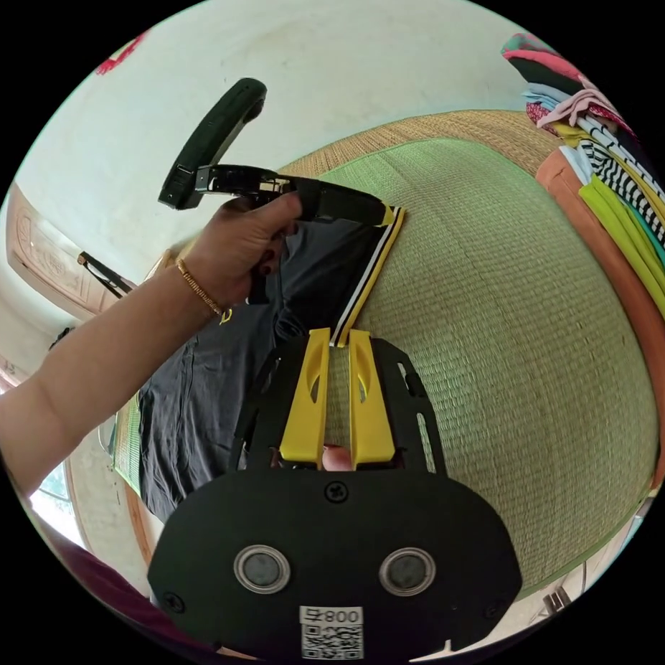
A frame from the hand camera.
camera range to the point at (371, 184): 30.7 cm
the point at (469, 470) compared to the point at (413, 306), nearer: The point at (469, 470)
the point at (220, 366) range from camera: 28.0 cm
measured depth of the point at (465, 347): 14.5 cm
depth gap the point at (475, 306) vs the point at (283, 399): 7.9 cm
point-to-point distance the point at (465, 347)–the point at (475, 306): 4.2 cm
